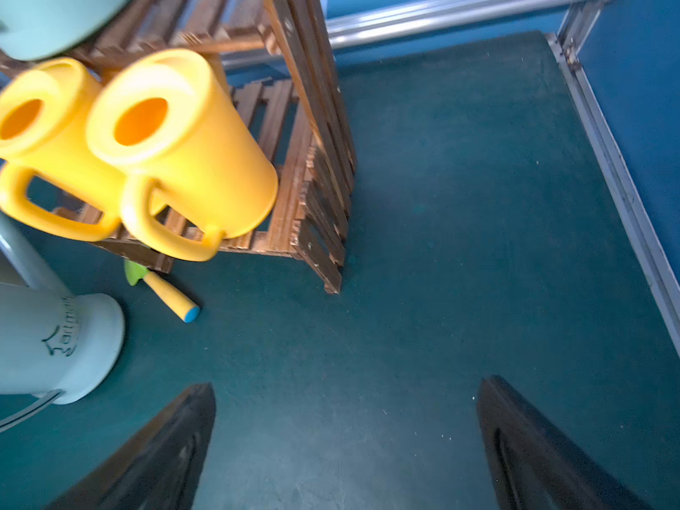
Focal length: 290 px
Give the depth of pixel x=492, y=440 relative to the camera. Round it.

Roughly 9 centimeters from the viewpoint.

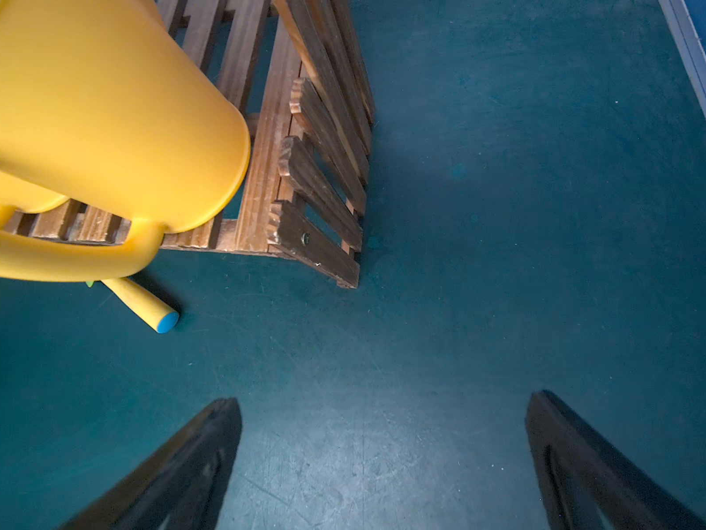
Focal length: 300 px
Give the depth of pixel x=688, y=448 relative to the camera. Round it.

Roughly 22 centimeters from the viewpoint.

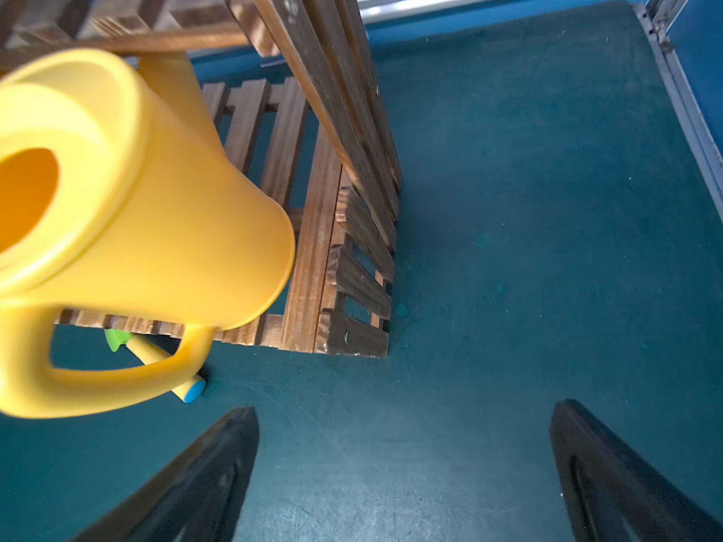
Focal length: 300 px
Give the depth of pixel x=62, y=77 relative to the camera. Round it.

Roughly 12 centimeters from the viewpoint.

